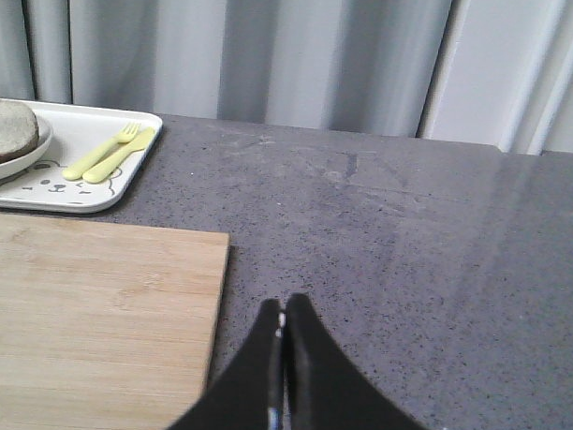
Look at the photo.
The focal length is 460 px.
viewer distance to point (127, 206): 0.474 meters
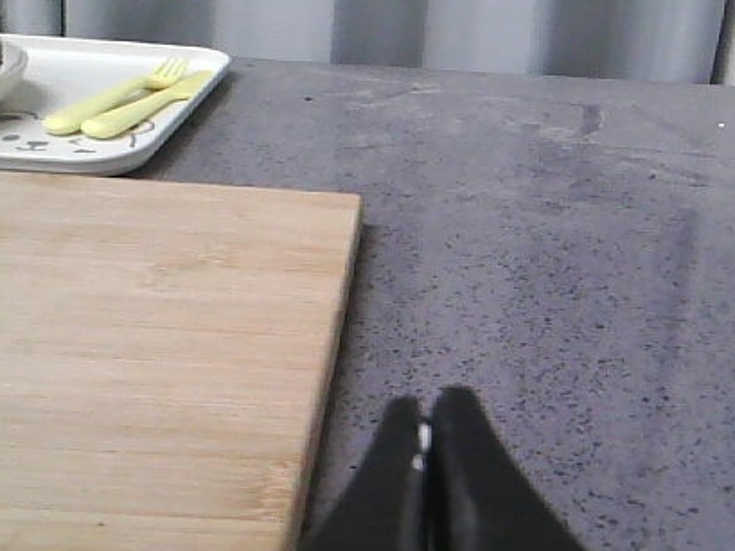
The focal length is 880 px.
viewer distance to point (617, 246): 0.415 meters
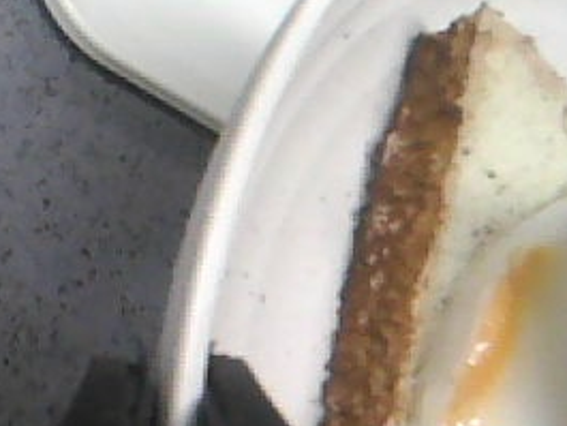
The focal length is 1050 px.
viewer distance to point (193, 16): 0.315 meters
